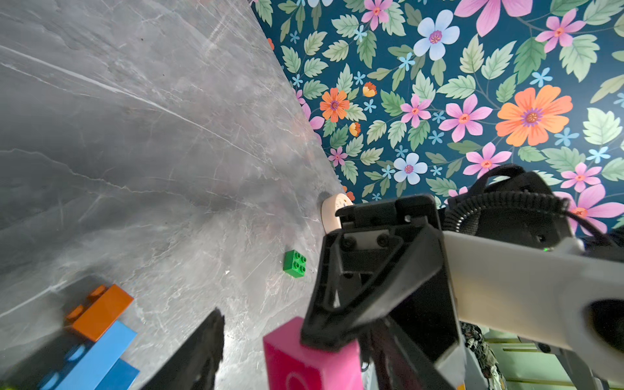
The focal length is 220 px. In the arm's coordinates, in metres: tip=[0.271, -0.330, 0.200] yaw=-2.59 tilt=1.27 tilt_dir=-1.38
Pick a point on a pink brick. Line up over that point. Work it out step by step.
Pink brick: at (302, 367)
Going straight down, the gripper lands at: (301, 319)
Gap right in the image ≈ -0.011 m
Gap up in the image ≈ -0.016 m
Image right, in the arm's axes = (cos(yaw), sin(yaw)) = (cos(-2.59), sin(-2.59)) = (-0.852, -0.524)
Image up, in the arm's axes = (-sin(yaw), cos(yaw)) = (0.524, -0.852)
Move = gap right × image right + gap up × image up = -0.011 × (-0.852, -0.524) + (-0.016) × (0.524, -0.852) = (0.001, 0.019) m
New position = tip + move = (0.271, -0.330) + (0.001, 0.019) = (0.272, -0.311) m
Distance to move = √(0.001² + 0.019²) = 0.019 m
Lined up to begin with (within 0.02 m)? 0.019 < 0.02, so yes
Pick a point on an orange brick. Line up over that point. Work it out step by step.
Orange brick: at (96, 318)
Going straight down, the gripper lands at: (301, 319)
Gap right in the image ≈ -0.047 m
Gap up in the image ≈ 0.011 m
Image right, in the arm's axes = (cos(yaw), sin(yaw)) = (cos(-2.59), sin(-2.59)) = (-0.852, -0.524)
Image up, in the arm's axes = (-sin(yaw), cos(yaw)) = (0.524, -0.852)
Move = gap right × image right + gap up × image up = -0.047 × (-0.852, -0.524) + 0.011 × (0.524, -0.852) = (0.046, 0.015) m
New position = tip + move = (0.271, -0.330) + (0.046, 0.015) = (0.317, -0.315) m
Distance to move = √(0.046² + 0.015²) = 0.048 m
Lined up to begin with (within 0.02 m)? 0.048 ≥ 0.02, so no
